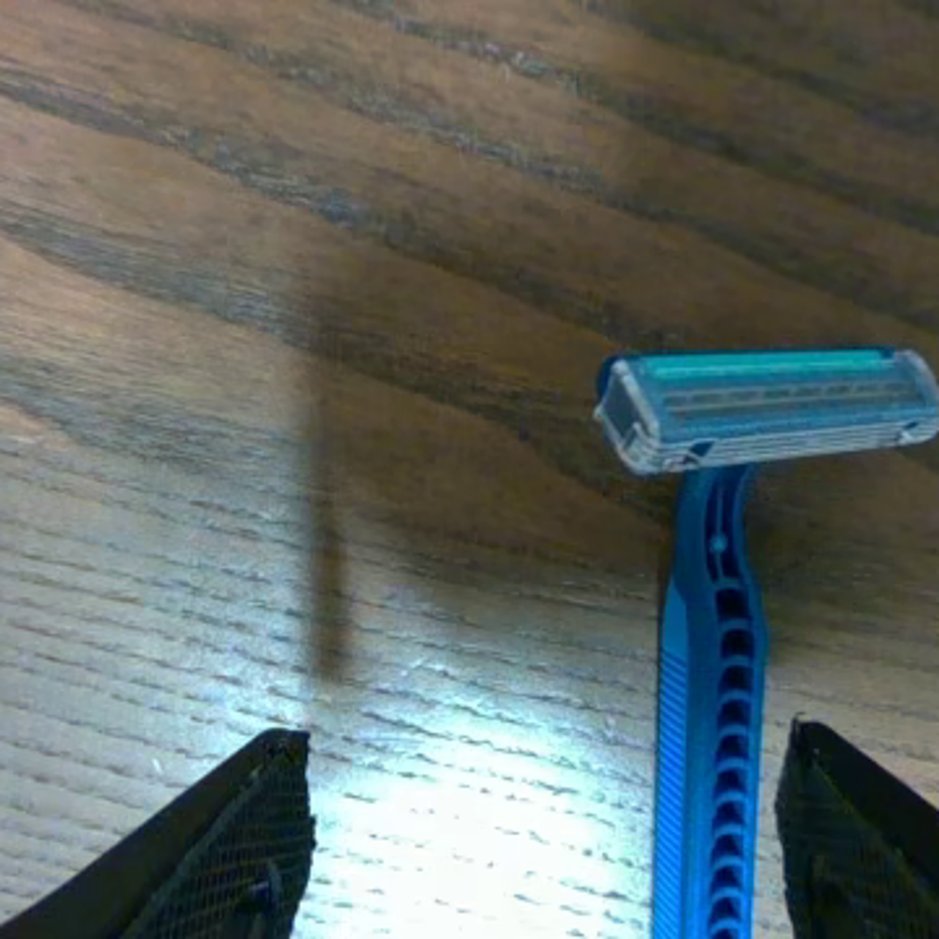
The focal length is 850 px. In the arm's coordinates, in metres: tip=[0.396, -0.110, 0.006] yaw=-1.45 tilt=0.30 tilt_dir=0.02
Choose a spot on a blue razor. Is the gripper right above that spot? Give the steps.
Blue razor: pixel (708, 413)
Going straight down, the gripper lands at: (513, 711)
Error right in the image ≈ 0.017 m
Error up in the image ≈ 0.041 m
Image right, in the arm's axes = (cos(yaw), sin(yaw)) = (cos(-1.45), sin(-1.45)) = (0.121, -0.993)
Image up, in the arm's axes = (-sin(yaw), cos(yaw)) = (0.993, 0.121)
Move = error right × image right + error up × image up = 0.017 × (0.121, -0.993) + 0.041 × (0.993, 0.121) = (0.043, -0.012) m
Goal = tip + move = (0.396, -0.110) + (0.043, -0.012) = (0.439, -0.122) m
Distance to move = √(0.043² + (-0.012)²) = 0.045 m
Lined up (within 0.02 m)? 0.045 ≥ 0.02, so no
